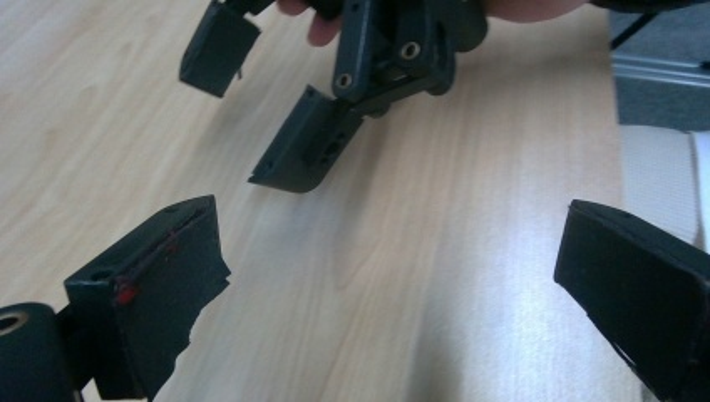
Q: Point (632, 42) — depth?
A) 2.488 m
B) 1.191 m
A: B) 1.191 m
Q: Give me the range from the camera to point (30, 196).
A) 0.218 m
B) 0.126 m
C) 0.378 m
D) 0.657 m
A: A) 0.218 m
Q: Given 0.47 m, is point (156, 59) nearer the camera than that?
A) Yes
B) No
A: A) Yes
